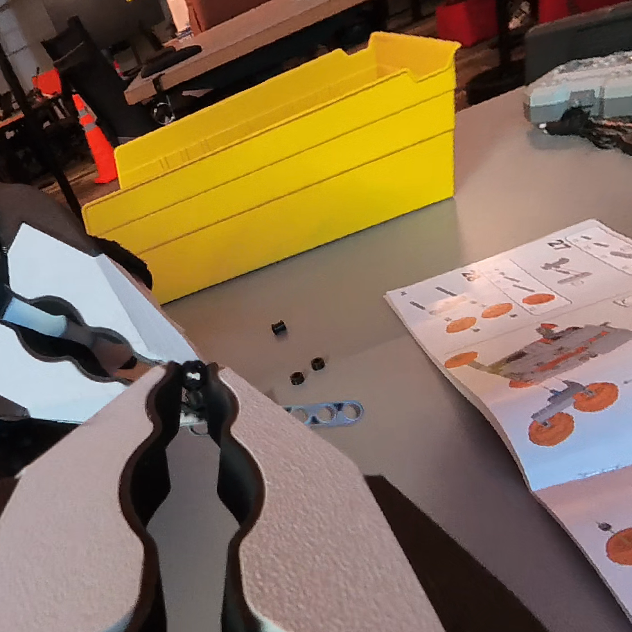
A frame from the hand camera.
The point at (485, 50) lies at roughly 426 cm from the camera.
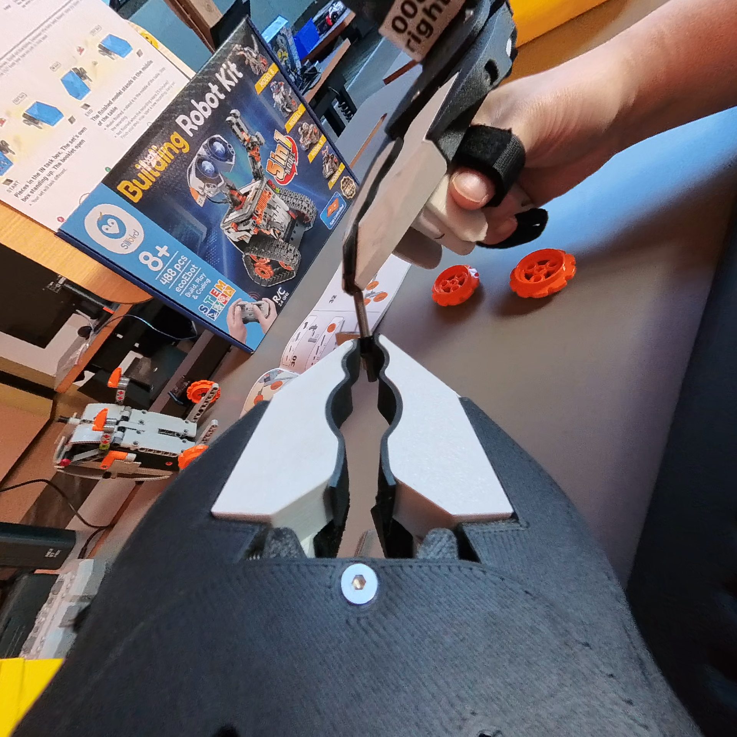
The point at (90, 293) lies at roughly 133 cm from the camera.
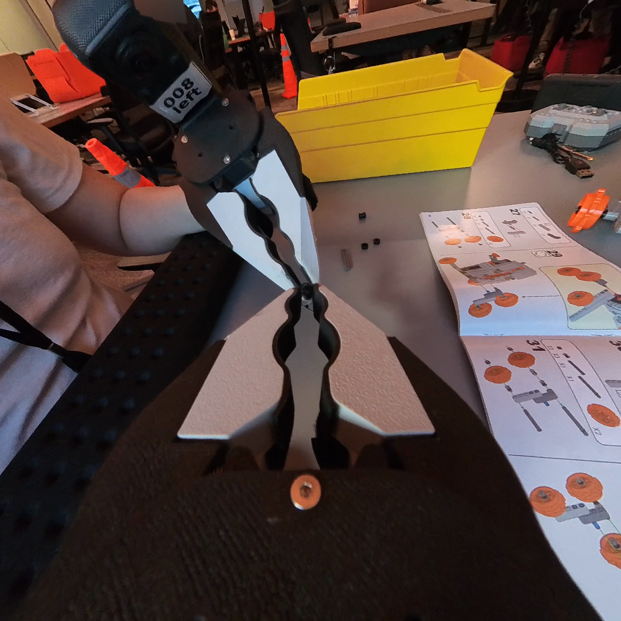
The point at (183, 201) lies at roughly 31 cm from the camera.
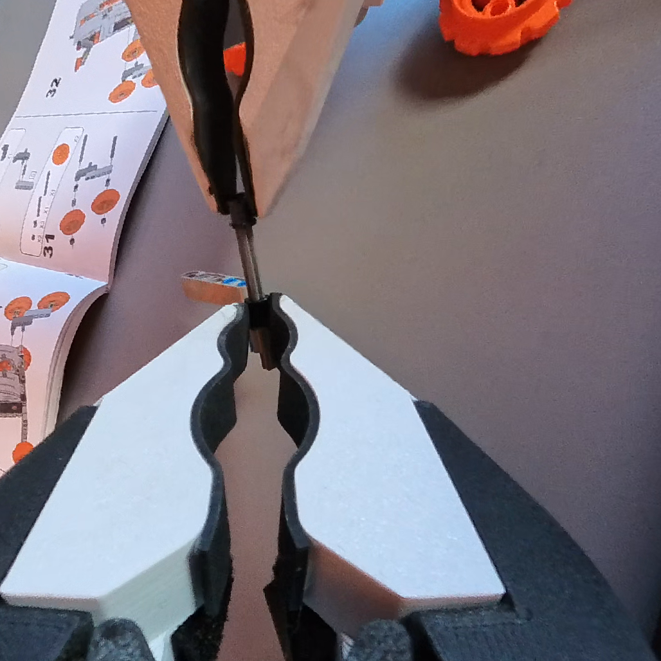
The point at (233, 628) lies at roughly 16 cm from the camera.
